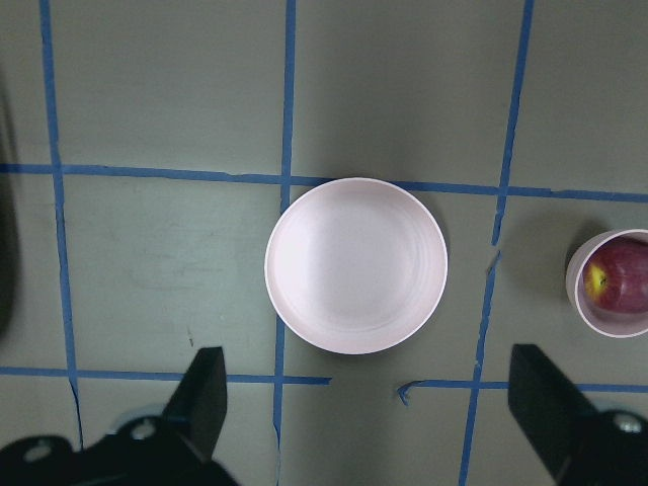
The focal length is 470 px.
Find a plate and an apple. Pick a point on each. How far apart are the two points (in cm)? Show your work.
Plate: at (356, 253), depth ≈ 53.0 cm
Apple: at (615, 272), depth ≈ 49.4 cm
Offset across the image ≈ 26.9 cm
Depth offset = 53.0 - 49.4 = 3.6 cm
Distance = √(offset across the image² + depth offset²) = √(26.9² + 3.6²) = 27.1 cm
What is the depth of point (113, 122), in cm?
49.0
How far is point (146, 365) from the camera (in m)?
0.552
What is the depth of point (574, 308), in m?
0.531
